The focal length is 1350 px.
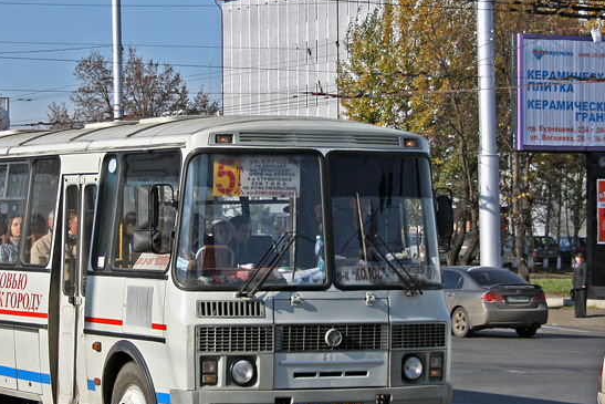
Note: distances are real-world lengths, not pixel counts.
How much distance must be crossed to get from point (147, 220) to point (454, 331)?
17.7m

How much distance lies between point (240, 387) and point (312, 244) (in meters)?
1.21

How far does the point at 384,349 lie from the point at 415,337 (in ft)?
1.02

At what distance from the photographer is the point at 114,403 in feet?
35.0

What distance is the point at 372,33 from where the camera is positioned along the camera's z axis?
53722 mm

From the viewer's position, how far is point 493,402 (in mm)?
15756

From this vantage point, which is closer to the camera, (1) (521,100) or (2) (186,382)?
(2) (186,382)

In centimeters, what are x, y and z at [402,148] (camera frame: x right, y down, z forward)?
(80, -43, 1084)

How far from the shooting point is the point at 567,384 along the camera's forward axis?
17955 mm

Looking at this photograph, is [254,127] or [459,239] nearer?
[254,127]

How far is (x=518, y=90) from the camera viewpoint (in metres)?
37.2

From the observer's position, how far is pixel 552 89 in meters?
37.9

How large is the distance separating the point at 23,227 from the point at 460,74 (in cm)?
4035

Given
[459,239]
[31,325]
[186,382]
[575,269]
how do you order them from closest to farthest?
[186,382], [31,325], [575,269], [459,239]

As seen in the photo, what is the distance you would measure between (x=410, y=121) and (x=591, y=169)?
52.1 feet

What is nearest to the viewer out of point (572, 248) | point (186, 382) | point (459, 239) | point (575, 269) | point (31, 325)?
point (186, 382)

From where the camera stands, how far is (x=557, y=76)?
38.1 meters

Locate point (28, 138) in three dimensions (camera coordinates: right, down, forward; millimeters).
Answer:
(-2632, -603, 12826)

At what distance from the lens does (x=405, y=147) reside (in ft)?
35.6

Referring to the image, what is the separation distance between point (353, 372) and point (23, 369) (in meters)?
3.39

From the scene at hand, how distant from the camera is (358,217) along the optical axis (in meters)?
10.4

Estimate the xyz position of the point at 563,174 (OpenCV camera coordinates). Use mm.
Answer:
(10943, -1174, 57121)

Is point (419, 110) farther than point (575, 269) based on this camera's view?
Yes
